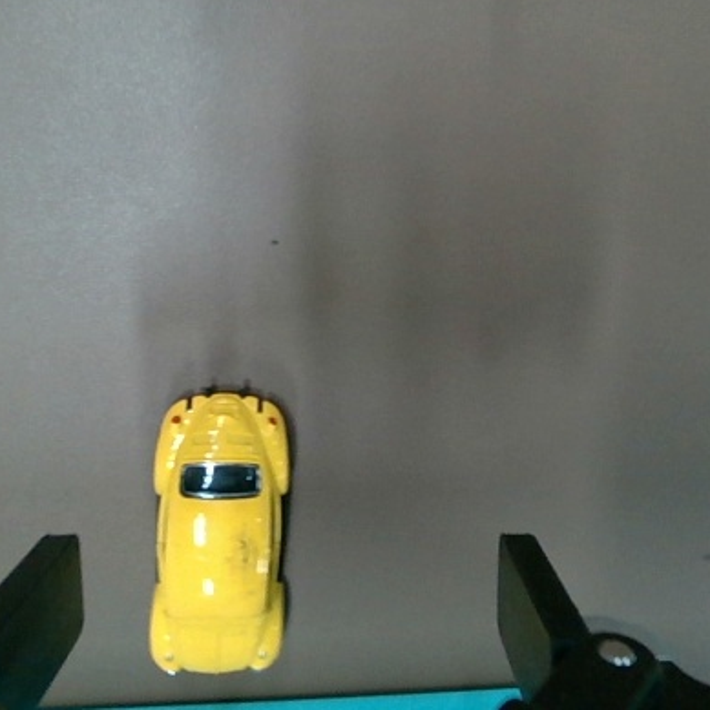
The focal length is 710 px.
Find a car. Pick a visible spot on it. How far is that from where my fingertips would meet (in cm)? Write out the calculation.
Where the fingertips would meet: pixel (291, 547), depth ~ 16.4 cm
Car: pixel (219, 537), depth ~ 22.7 cm
Forward = object depth - fingertip depth = 22.7 - 16.4 = 6.3 cm
Right of the fingertips ~ -2.7 cm
Down from the fingertips ~ 2.1 cm
Total distance = sqrt(forward**2 + right**2 + down**2) = sqrt(6.3**2 + (-2.7)**2 + 2.1**2) = 7.2 cm
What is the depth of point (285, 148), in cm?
24.0
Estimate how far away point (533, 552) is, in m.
0.138
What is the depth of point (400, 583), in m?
0.277
